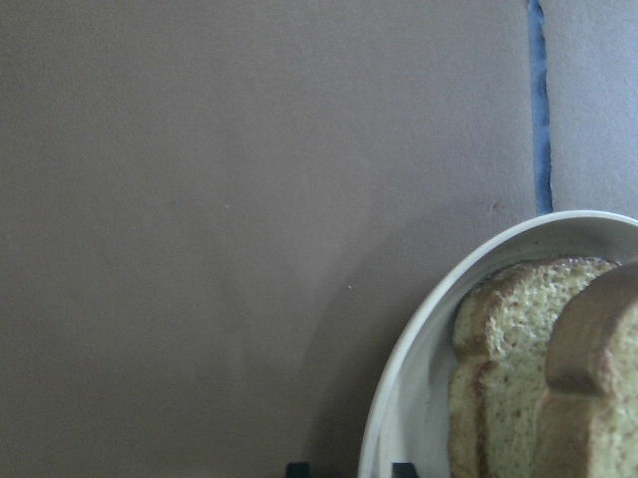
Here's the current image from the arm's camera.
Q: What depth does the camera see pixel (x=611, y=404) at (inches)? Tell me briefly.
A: Pixel (x=611, y=404) sits 5.1 inches from the camera.
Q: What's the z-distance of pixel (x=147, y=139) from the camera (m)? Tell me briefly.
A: In camera coordinates, pixel (x=147, y=139) has a depth of 0.156 metres.
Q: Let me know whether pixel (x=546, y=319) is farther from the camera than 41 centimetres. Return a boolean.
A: false
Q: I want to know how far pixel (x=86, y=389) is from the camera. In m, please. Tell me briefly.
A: Pixel (x=86, y=389) is at a depth of 0.144 metres.
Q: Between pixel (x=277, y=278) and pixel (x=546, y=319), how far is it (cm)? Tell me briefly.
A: The segment joining pixel (x=546, y=319) and pixel (x=277, y=278) has a length of 9.7 centimetres.
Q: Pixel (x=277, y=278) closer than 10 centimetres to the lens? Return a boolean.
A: false
